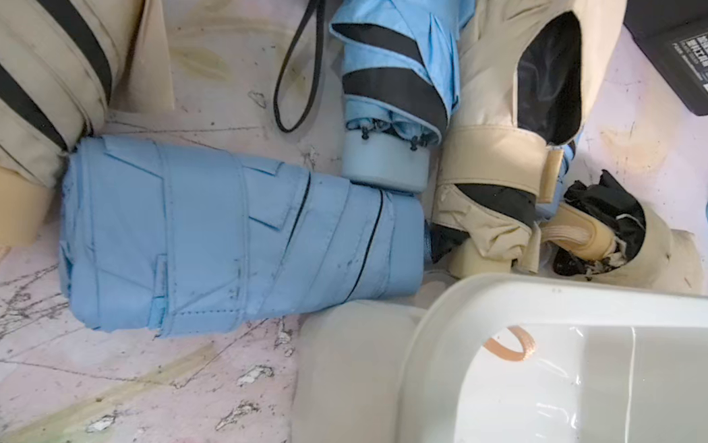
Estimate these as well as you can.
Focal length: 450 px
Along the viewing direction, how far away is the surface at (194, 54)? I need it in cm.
22.7 centimeters
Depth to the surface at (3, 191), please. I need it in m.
0.168 meters
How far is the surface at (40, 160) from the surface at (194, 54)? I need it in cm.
8.4 centimeters
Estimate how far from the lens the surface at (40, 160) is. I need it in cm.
17.0 centimeters
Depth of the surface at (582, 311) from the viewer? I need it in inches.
5.1 inches
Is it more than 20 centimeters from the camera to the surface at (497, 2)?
yep
